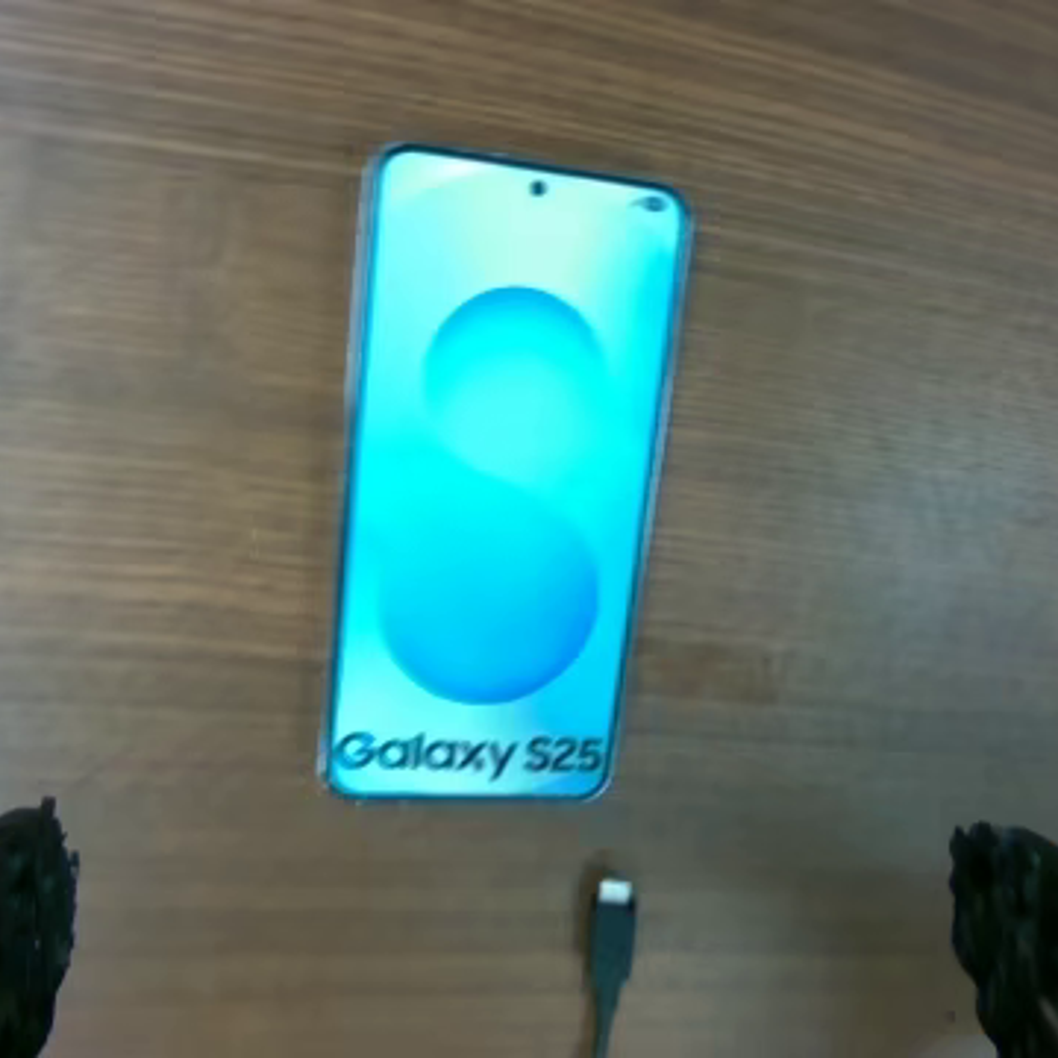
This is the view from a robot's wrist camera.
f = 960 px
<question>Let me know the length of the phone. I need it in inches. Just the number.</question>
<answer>5.7</answer>
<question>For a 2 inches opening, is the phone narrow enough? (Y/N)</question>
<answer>N.</answer>
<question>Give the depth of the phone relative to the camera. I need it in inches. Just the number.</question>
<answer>8.0</answer>
